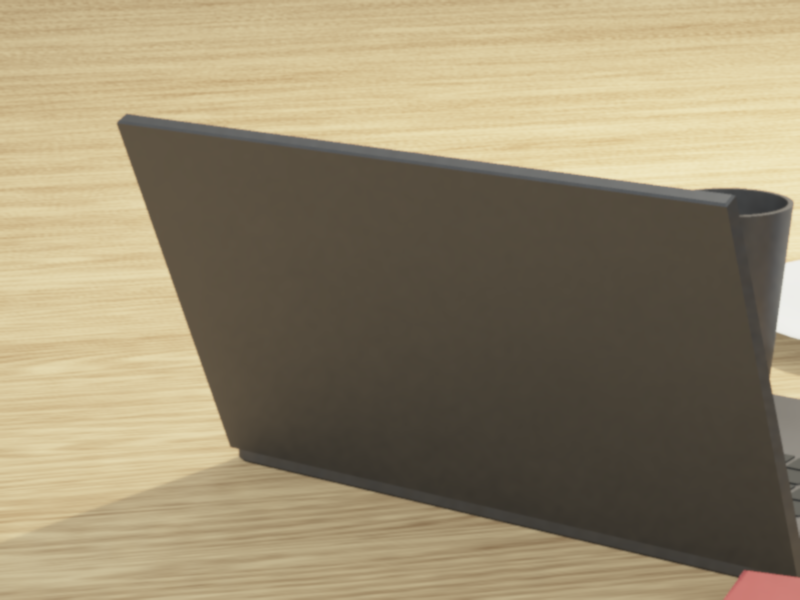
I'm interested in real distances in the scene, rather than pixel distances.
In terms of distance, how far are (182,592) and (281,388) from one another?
144 millimetres

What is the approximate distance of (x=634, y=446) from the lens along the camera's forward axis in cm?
103.5

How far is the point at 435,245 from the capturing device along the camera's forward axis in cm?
102.9

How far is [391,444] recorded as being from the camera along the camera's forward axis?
1131mm

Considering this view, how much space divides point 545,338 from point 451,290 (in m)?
0.05

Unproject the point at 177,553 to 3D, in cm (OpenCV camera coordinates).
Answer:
(-10.2, 11.6, 108.8)

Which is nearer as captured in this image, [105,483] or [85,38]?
[105,483]

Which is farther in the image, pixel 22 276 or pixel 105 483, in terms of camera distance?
pixel 22 276

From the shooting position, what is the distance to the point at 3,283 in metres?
1.55

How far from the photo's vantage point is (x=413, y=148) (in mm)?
1938

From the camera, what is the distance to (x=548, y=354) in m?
1.03

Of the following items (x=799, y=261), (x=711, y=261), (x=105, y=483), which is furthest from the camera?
(x=799, y=261)

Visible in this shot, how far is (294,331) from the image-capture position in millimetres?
1120

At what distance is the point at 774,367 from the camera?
134.8cm

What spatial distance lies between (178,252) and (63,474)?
0.14 metres

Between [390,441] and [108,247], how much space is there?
21.82 inches

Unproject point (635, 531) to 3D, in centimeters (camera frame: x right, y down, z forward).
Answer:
(10.6, 10.5, 106.9)

